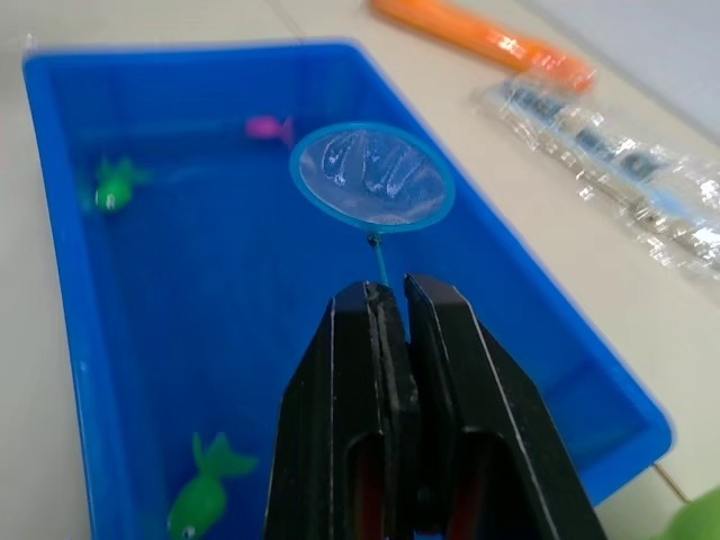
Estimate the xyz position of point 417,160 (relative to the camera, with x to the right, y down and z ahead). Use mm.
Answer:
(26, -49, 204)

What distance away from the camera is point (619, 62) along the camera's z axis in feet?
1.806

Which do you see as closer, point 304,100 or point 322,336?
point 322,336

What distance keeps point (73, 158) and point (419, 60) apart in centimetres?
36.0

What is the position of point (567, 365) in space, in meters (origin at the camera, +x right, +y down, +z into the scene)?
(0.091, 0.043, 0.193)

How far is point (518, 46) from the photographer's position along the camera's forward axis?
48.8 cm

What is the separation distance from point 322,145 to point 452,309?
14.6 cm

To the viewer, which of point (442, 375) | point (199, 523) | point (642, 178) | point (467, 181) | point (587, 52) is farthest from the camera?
point (587, 52)

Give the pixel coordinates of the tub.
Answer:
(56, 203)

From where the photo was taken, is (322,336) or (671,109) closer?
(322,336)

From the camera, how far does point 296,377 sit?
6.7 centimetres

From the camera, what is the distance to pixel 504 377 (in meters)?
0.063

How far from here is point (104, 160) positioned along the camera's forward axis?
26.1 centimetres

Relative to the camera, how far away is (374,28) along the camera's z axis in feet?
1.608

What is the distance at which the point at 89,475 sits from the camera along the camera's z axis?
12.7cm

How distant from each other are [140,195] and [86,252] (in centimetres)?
9.7

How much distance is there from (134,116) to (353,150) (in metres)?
0.142

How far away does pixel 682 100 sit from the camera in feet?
1.644

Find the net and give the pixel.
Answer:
(374, 177)
